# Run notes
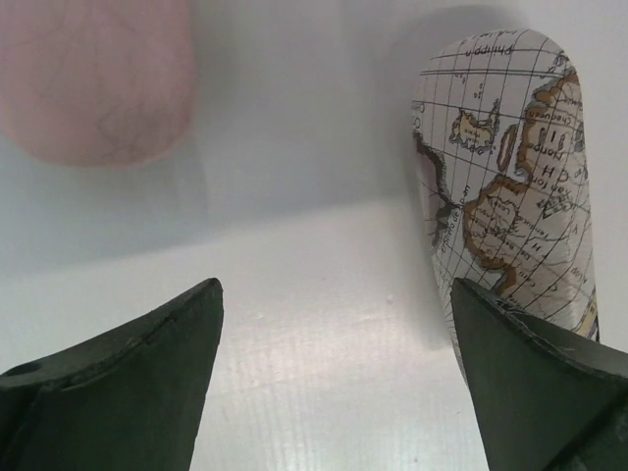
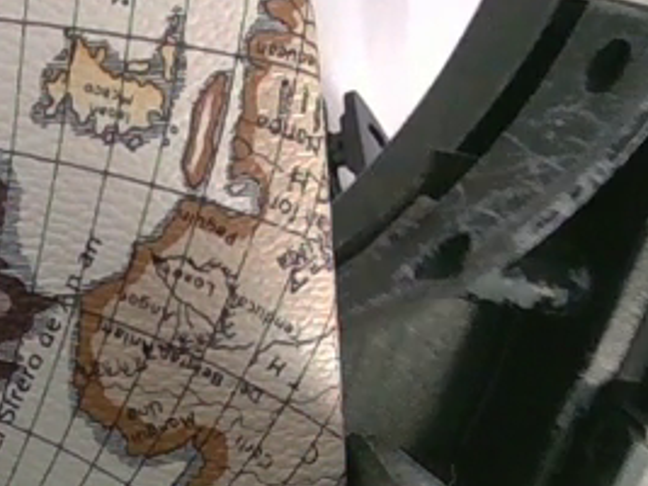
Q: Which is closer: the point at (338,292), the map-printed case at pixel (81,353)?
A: the map-printed case at pixel (81,353)
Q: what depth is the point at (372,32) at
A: 18.5 in
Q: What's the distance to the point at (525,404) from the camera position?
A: 6.3 in
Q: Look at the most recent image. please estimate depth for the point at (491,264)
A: 5.8 in
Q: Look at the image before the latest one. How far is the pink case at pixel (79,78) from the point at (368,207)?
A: 4.7 in
